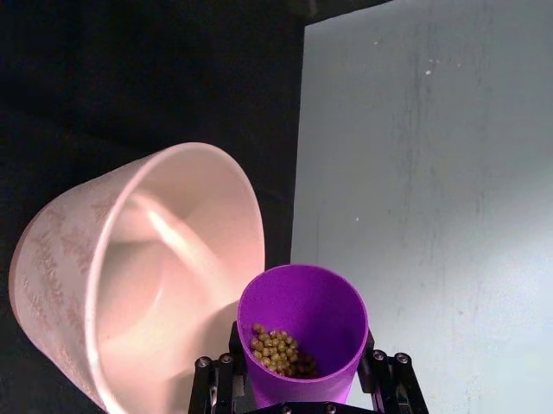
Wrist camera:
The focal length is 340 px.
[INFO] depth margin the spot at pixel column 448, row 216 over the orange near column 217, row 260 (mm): orange not found
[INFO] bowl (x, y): column 130, row 285
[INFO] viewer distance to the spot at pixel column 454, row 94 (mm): 704
